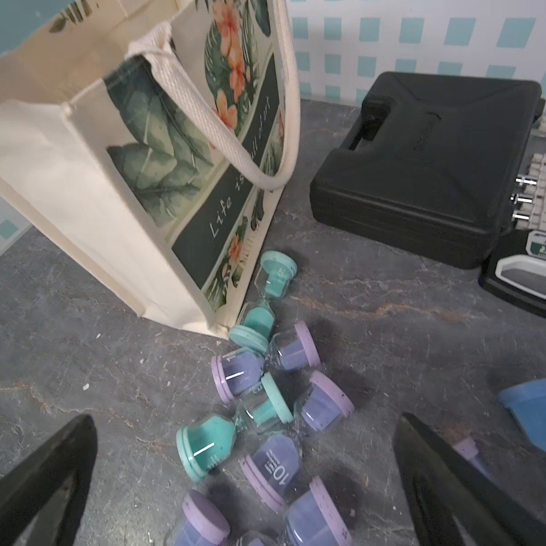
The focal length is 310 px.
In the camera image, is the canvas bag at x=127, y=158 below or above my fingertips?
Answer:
Above.
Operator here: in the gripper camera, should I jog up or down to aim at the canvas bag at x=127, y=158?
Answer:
up
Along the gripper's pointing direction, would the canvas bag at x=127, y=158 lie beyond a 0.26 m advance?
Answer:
No.
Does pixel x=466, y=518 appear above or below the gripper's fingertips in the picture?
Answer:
Below.
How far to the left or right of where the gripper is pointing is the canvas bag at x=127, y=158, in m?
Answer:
0.075 to the left
